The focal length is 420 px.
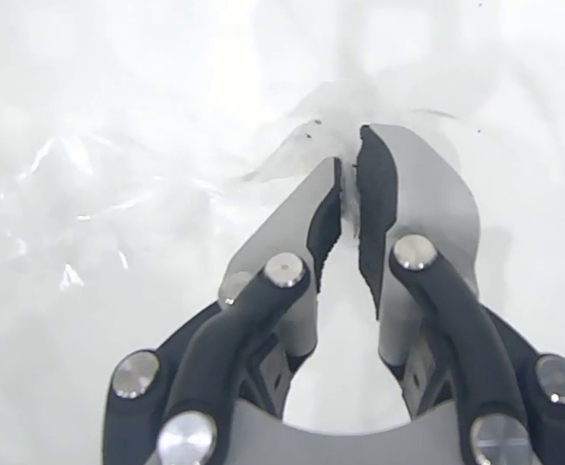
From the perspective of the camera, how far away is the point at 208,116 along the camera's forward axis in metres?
0.129

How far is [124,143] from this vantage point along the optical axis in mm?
140

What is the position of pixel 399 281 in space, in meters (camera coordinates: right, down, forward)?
(0.022, 0.010, 0.081)

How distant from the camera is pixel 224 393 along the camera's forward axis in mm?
71

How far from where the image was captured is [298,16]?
0.107 metres

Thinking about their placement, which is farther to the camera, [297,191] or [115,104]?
[115,104]

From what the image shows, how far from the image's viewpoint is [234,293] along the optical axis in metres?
0.088

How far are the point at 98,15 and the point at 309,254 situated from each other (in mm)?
94

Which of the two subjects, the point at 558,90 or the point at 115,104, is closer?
the point at 558,90

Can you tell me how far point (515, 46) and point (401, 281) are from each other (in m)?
0.074

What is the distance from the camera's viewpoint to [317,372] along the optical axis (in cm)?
17.7

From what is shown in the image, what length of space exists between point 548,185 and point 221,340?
0.104 metres

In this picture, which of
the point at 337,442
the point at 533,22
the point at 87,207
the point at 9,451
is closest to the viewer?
the point at 337,442

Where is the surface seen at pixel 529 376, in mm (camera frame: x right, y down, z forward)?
(41, 25, 67)

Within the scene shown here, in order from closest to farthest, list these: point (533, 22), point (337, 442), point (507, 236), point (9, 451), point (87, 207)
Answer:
point (337, 442)
point (533, 22)
point (507, 236)
point (87, 207)
point (9, 451)

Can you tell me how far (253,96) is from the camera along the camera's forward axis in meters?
0.122

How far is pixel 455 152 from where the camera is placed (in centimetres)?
11.7

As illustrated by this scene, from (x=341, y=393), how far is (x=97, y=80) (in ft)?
0.487

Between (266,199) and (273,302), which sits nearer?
(273,302)

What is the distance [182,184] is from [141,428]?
8.5 centimetres

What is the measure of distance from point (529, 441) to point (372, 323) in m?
0.097

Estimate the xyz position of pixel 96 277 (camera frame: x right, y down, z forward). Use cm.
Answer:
(-7.0, 1.6, 17.3)

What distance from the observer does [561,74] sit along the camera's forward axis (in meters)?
0.097
